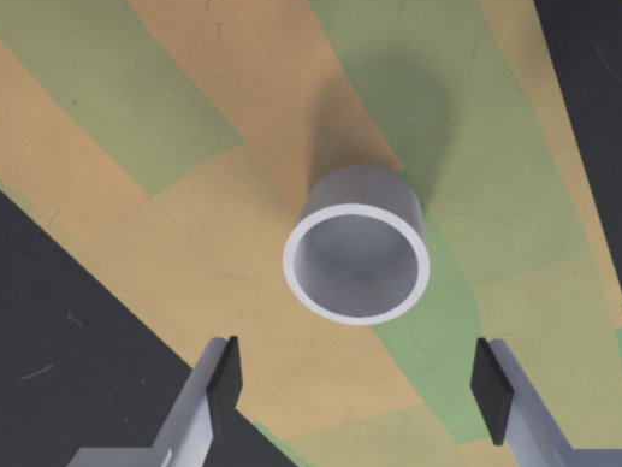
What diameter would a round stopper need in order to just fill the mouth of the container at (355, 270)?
Approximately 4.2 cm
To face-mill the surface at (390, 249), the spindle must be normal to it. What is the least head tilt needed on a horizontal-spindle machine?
Approximately 90°
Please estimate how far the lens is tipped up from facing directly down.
Approximately 32°
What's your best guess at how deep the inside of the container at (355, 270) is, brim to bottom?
Approximately 2.8 cm
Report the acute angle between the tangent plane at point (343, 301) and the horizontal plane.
Approximately 88°
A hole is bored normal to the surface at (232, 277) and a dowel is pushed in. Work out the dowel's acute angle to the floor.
Approximately 90°
